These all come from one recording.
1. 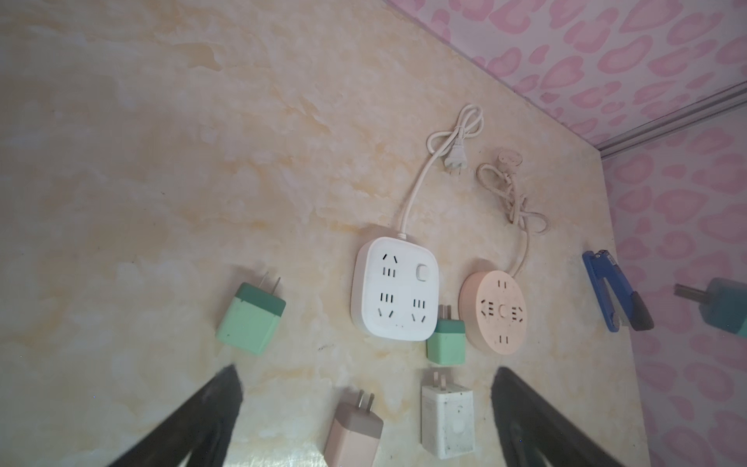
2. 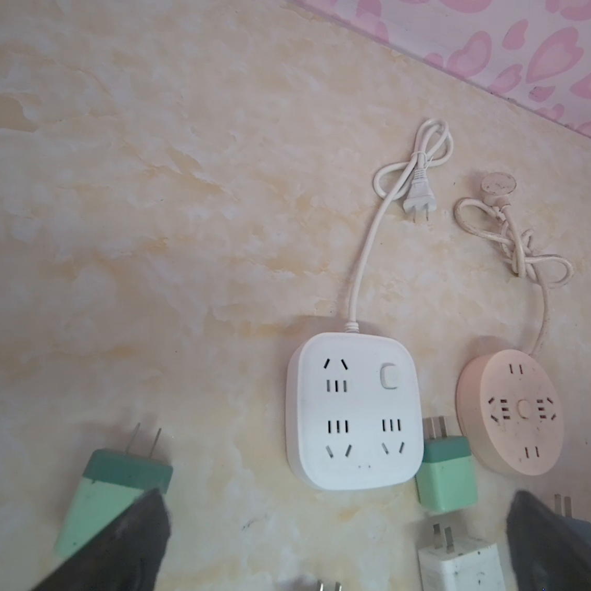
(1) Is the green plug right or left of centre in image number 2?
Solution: right
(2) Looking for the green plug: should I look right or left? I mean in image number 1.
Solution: left
